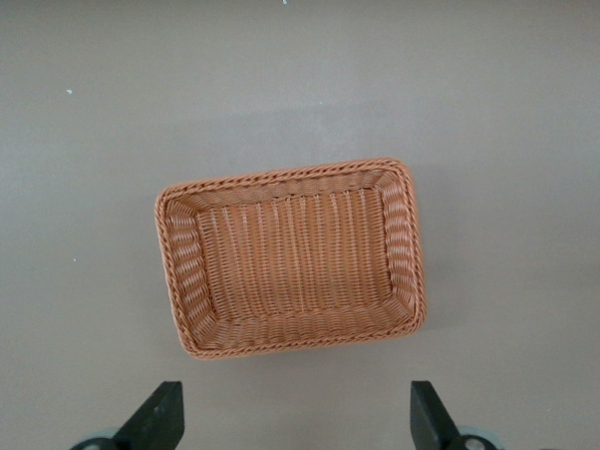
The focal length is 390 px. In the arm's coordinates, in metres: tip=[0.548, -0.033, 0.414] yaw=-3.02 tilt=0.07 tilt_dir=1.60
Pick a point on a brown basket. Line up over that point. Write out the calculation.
Brown basket: pixel (297, 258)
Spot straight below the gripper: (316, 243)
Gap right in the picture ≈ -0.029 m
Gap up in the picture ≈ -0.022 m
Picture right, in the arm's axes = (cos(yaw), sin(yaw)) = (cos(-3.02), sin(-3.02)) = (-0.993, -0.121)
Picture up, in the arm's axes = (-sin(yaw), cos(yaw)) = (0.121, -0.993)
Move = gap right × picture right + gap up × picture up = -0.029 × (-0.993, -0.121) + (-0.022) × (0.121, -0.993) = (0.026, 0.025) m
Target = tip + move = (0.548, -0.033) + (0.026, 0.025) = (0.574, -0.008) m
Distance to move = √(0.026² + 0.025²) = 0.036 m
Already lined up (within 0.02 m)? 0.036 ≥ 0.02, so no
